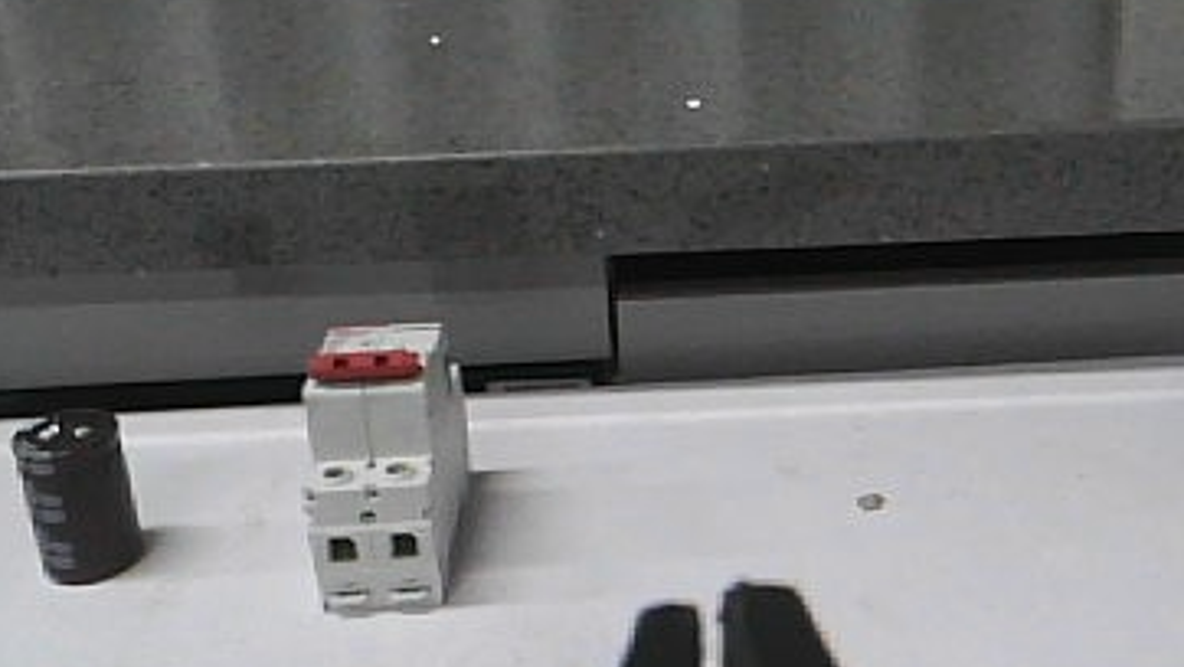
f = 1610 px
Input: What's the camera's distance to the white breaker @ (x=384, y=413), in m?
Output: 0.457 m
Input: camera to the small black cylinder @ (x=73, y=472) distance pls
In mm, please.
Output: 477 mm
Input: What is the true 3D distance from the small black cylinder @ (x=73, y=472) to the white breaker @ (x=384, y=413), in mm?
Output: 99 mm
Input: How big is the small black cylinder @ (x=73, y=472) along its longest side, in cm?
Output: 5.2 cm
